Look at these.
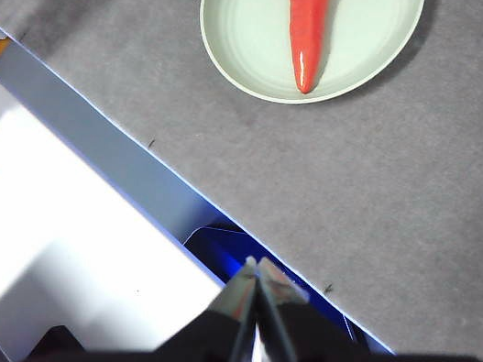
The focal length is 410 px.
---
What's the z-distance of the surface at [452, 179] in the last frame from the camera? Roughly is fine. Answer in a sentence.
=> The depth is 0.32 m.
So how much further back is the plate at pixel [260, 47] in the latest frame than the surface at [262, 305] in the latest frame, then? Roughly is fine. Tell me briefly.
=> Something like 0.29 m.
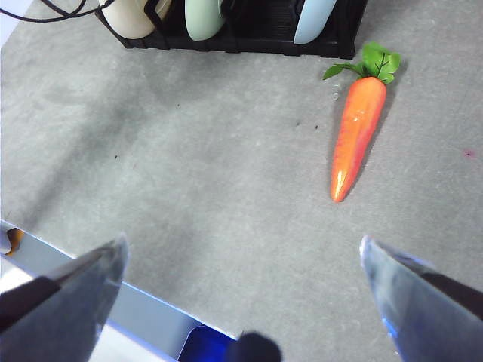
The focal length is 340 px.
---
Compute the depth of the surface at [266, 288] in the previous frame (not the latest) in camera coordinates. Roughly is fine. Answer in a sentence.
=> I'd estimate 0.11 m.
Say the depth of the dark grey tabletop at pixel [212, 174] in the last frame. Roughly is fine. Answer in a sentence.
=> I'd estimate 0.44 m.
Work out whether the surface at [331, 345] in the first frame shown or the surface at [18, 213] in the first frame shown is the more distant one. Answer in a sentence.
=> The surface at [18, 213] in the first frame shown is the more distant one.
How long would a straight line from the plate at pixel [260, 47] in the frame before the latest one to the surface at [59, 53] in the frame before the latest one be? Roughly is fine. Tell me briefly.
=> Estimated: 0.23 m.
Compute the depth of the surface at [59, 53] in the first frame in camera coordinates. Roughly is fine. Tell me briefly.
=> 0.47 m, roughly.
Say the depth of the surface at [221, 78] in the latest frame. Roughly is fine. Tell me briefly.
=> Estimated at 0.50 m.
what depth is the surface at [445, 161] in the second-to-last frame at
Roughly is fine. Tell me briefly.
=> Maybe 0.33 m.
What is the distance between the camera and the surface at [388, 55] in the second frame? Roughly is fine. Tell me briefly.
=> Around 0.38 m.
